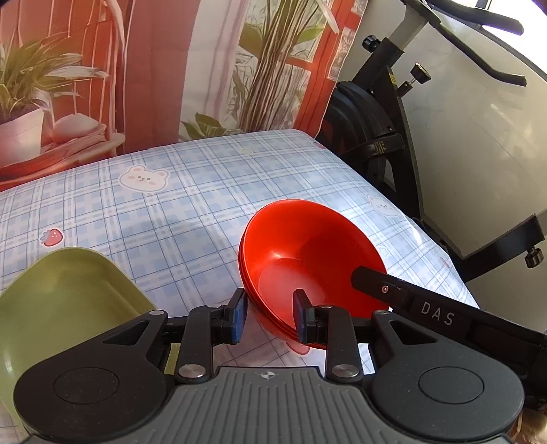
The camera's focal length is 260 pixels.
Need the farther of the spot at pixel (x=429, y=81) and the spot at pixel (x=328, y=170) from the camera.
The spot at pixel (x=429, y=81)
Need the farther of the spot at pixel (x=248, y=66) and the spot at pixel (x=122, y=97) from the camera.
The spot at pixel (x=248, y=66)
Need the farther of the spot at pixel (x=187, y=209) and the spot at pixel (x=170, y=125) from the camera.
The spot at pixel (x=170, y=125)
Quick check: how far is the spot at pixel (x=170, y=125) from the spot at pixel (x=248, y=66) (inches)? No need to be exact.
8 in
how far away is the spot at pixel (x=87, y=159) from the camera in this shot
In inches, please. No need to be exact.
15 in
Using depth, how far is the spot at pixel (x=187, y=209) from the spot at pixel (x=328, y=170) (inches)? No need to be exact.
10 in
